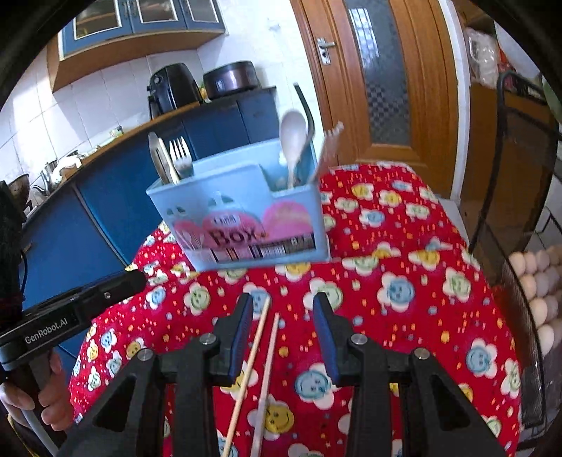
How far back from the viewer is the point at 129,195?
543 millimetres

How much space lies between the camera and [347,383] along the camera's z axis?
0.064 meters

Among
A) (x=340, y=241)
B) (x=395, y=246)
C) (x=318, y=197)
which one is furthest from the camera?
(x=340, y=241)

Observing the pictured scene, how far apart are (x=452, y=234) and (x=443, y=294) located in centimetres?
10.8

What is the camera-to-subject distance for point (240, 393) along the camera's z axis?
152 millimetres

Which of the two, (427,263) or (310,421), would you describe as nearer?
(310,421)

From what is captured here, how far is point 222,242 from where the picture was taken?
0.775 ft

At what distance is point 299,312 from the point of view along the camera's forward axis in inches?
8.03

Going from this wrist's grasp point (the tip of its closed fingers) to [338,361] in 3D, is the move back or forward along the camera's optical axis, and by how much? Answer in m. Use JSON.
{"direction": "back", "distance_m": 0.061}

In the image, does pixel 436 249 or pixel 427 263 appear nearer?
pixel 427 263

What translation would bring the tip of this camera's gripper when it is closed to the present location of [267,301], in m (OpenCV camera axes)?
(-0.016, 0.023, 0.090)

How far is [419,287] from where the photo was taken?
180mm

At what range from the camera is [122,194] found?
1.707ft

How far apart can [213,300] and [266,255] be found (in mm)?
82

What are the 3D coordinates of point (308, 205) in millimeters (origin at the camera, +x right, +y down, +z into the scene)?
(26, -37, 204)

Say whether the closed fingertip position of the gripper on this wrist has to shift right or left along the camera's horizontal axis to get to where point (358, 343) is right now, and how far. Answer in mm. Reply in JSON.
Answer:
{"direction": "right", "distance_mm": 28}

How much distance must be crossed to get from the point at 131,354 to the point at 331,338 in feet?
0.853

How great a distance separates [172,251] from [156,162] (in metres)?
0.173

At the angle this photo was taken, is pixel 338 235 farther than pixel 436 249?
Yes

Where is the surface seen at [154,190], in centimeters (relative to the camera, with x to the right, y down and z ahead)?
(-14.1, -5.9, 20.5)

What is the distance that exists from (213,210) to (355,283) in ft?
0.523

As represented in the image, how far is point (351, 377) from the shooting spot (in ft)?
0.209

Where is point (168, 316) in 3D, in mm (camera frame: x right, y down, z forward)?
(-144, 91, 236)

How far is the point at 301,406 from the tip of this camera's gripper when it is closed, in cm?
9.3

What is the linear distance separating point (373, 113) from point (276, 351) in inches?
52.08

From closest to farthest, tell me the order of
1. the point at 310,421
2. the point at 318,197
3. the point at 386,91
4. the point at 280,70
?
the point at 310,421
the point at 318,197
the point at 386,91
the point at 280,70

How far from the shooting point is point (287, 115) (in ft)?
0.631
